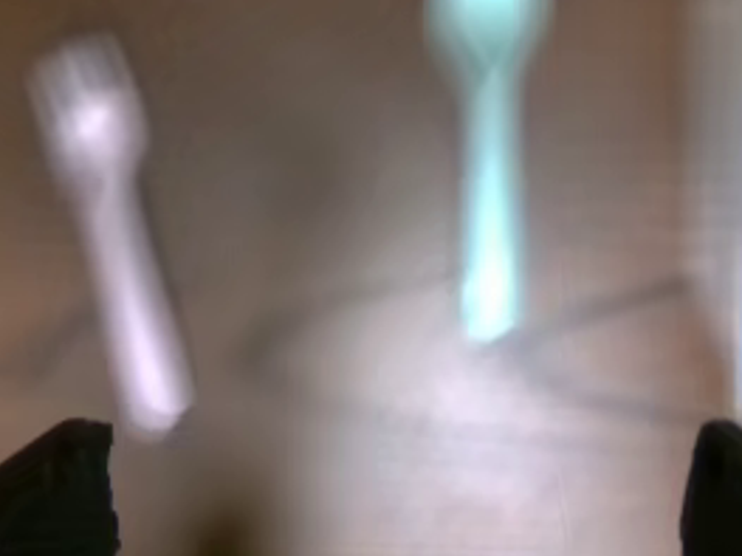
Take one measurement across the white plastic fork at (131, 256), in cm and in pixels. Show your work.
True span ≈ 15.7 cm
Endpoints: (70, 43), (177, 418)
Span in pixels = √((177 - 70)² + (418 - 43)²) = 390 px
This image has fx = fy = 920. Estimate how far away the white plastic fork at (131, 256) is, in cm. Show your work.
Distance from the camera = focal length · true span / span in pixels = 920 · 15.7 / 390 = 37.0 cm
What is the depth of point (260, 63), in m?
0.336
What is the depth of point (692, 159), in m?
0.342
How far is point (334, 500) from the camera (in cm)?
38.8
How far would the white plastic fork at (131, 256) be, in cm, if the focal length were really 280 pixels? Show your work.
Distance from the camera = focal length · true span / span in pixels = 280 · 15.7 / 390 = 11.3 cm
